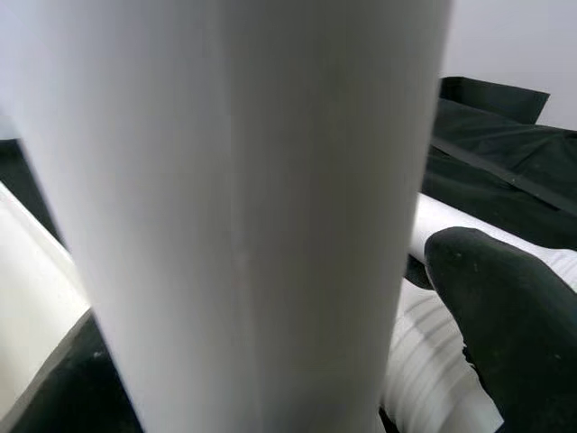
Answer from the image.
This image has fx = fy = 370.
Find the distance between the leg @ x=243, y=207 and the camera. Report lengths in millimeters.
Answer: Somewhere near 47 millimeters.
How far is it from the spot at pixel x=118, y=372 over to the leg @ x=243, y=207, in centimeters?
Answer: Around 3.9 centimeters.
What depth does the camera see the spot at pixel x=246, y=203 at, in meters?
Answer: Roughly 0.047 meters from the viewpoint.
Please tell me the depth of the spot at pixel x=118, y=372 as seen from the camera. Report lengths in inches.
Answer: 2.4 inches from the camera.
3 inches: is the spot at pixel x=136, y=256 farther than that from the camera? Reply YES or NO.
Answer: NO
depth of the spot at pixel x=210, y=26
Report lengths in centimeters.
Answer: 4.0 centimeters or so.
